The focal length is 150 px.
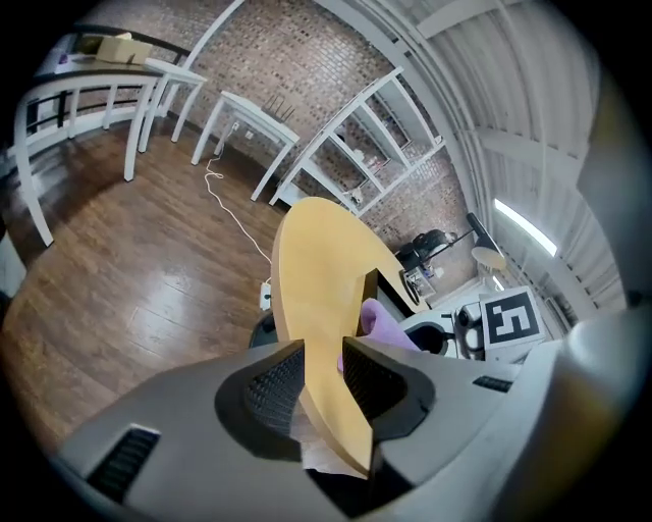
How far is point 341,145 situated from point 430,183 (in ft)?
6.074

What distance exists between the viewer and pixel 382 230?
280.0 cm

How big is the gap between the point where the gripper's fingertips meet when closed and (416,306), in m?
0.657

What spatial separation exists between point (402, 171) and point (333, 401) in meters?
2.719

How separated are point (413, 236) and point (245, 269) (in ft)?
10.170

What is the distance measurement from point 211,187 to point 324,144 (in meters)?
1.476

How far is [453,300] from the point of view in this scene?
168.78 inches

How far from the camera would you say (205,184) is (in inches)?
43.47

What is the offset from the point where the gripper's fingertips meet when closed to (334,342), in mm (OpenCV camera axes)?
(5, 61, 87)

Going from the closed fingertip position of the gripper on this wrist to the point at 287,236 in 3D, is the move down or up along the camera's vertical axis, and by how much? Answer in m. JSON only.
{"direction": "up", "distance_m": 0.095}

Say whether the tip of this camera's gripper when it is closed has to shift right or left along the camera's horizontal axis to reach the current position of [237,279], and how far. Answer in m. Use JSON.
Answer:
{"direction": "left", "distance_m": 0.572}

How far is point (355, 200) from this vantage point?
1815 millimetres

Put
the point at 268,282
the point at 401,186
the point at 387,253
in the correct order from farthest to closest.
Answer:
the point at 401,186 > the point at 268,282 > the point at 387,253

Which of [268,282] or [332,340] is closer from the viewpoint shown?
[332,340]

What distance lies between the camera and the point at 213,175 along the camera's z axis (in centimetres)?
122.8

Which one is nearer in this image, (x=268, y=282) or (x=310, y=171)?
(x=268, y=282)

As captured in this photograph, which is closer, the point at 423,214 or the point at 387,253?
the point at 387,253

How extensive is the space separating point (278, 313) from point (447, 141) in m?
3.095

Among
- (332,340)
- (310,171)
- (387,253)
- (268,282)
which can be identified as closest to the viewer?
(332,340)

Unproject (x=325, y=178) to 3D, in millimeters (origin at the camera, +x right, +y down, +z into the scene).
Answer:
(2, -942, 1698)

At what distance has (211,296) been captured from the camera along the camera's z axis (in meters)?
0.738

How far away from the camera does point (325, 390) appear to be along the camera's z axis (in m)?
0.144

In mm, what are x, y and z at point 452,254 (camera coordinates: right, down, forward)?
(3322, -117, 3357)

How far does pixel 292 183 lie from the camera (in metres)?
2.092

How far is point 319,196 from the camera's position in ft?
7.457

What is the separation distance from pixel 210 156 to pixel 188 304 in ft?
5.538

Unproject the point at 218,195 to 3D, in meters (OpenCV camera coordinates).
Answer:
(-0.952, -0.569, 1.162)
